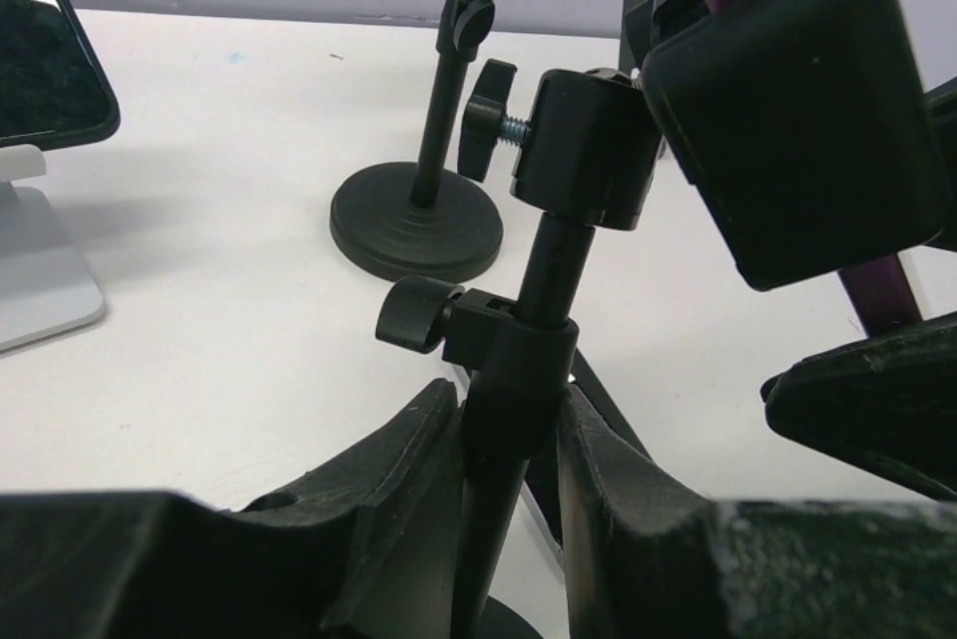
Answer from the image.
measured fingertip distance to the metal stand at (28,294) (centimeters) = 26.5
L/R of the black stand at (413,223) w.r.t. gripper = left
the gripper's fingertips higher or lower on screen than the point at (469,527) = higher
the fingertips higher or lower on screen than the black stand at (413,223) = lower
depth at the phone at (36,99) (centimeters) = 23.8
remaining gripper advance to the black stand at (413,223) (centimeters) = 19.7
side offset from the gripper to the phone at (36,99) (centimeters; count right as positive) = -20.2
